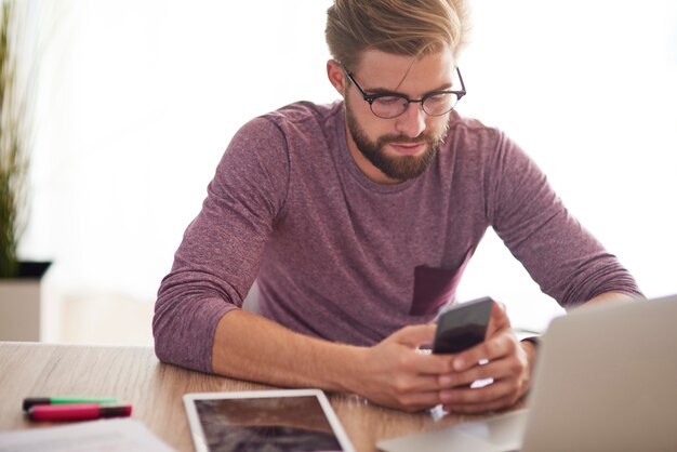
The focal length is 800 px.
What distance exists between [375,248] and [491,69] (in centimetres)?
160

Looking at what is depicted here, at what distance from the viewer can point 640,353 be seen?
82cm

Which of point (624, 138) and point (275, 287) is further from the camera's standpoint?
point (624, 138)

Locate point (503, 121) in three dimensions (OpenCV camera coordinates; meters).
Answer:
(0.63, -0.40, 3.04)

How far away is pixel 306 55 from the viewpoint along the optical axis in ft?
9.71

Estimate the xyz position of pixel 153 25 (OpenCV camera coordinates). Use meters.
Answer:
(-0.68, -0.74, 2.94)

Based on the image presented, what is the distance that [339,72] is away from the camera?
1613 mm

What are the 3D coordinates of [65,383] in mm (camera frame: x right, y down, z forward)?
(-379, 218, 1109)

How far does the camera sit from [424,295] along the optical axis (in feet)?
5.41

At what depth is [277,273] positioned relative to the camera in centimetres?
168

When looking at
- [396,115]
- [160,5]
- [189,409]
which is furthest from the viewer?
[160,5]

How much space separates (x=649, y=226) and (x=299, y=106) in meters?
1.96

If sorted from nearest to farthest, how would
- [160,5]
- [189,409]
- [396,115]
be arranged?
[189,409] → [396,115] → [160,5]

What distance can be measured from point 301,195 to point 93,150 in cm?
168

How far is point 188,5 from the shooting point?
292 cm

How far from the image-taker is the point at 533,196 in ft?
5.33

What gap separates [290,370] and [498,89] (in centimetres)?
212

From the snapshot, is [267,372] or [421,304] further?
[421,304]

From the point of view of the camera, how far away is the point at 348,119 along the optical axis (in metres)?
1.59

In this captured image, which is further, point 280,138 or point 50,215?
point 50,215

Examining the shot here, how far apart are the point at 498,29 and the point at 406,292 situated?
1661mm

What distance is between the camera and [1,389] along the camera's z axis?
106 cm

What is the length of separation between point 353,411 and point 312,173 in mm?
648
